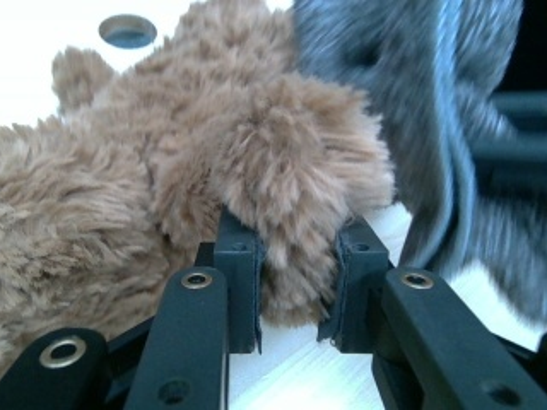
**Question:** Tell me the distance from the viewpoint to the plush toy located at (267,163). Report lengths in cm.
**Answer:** 9.3 centimetres.

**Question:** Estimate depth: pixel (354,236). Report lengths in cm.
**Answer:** 8.8 centimetres.

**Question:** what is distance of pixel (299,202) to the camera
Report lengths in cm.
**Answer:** 9.0 centimetres.

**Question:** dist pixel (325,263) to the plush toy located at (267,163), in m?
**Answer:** 0.029 metres.

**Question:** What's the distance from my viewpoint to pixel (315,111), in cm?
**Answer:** 9.7 centimetres.

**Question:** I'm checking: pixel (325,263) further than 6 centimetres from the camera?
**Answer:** Yes.

